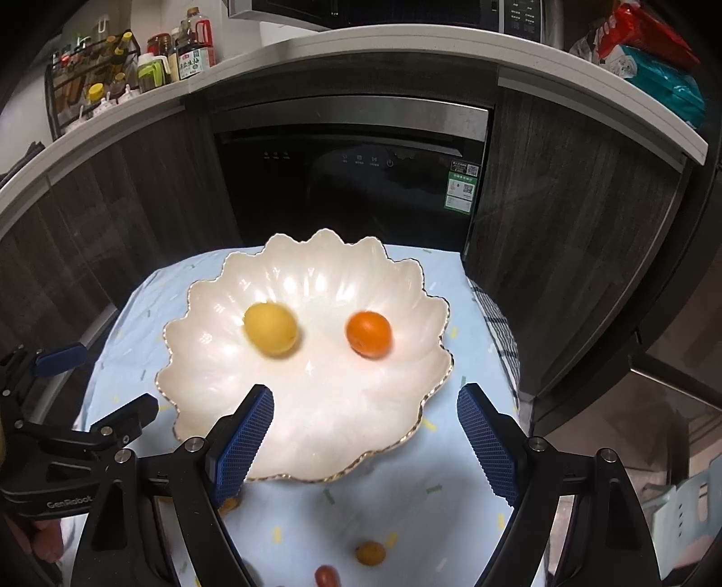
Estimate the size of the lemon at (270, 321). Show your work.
Real size ≈ 5.4 cm
Opposite edges: (270, 302), (270, 356)
Size in the image = 356 - 302 = 54 px
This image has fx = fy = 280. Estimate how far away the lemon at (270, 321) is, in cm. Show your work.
Depth = focal length * real size / size in the image = 280 * 5.4 / 54 = 28.0 cm
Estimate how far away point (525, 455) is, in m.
0.065
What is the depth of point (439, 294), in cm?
34.3
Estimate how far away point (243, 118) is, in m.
0.432
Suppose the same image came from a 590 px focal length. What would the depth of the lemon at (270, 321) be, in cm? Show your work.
Depth = focal length * real size / size in the image = 590 * 5.4 / 54 = 59.0 cm
